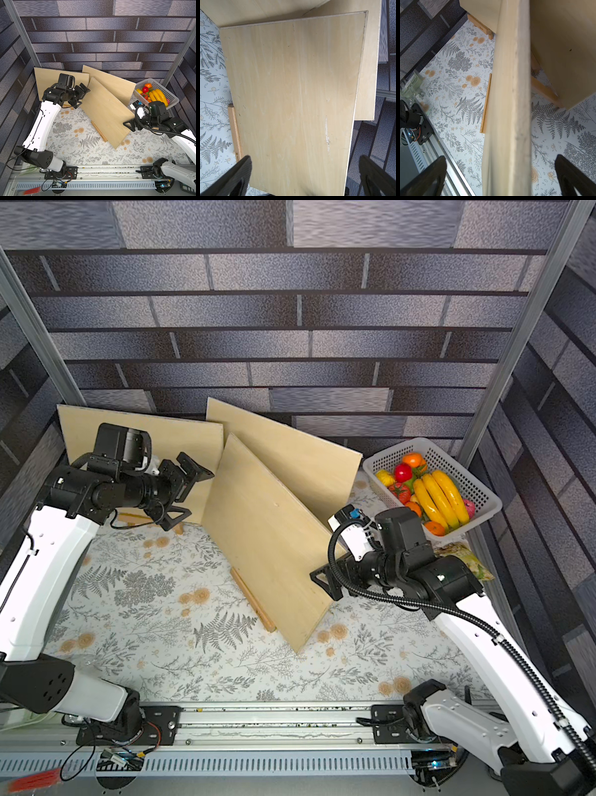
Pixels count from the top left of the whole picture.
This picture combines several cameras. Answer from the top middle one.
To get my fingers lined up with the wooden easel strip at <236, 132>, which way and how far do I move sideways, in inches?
For the wooden easel strip at <236, 132>: 7.6 inches to the left.
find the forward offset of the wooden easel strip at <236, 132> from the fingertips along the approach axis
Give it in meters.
Estimated 0.178 meters.
